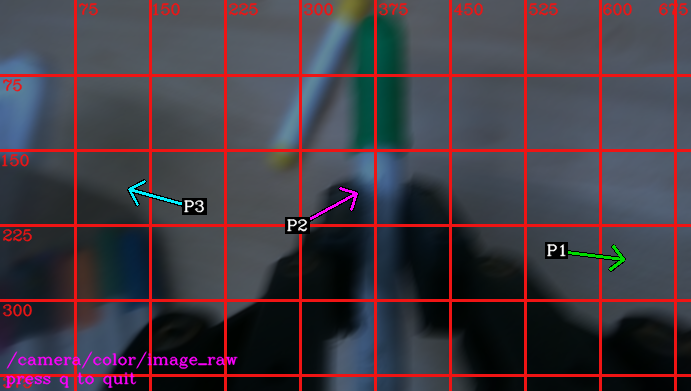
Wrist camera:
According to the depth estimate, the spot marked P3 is 23.7 cm from the camera.
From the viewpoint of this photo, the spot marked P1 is 14.7 cm away.
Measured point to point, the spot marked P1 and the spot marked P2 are 12.5 cm apart.
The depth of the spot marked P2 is 10.3 cm.
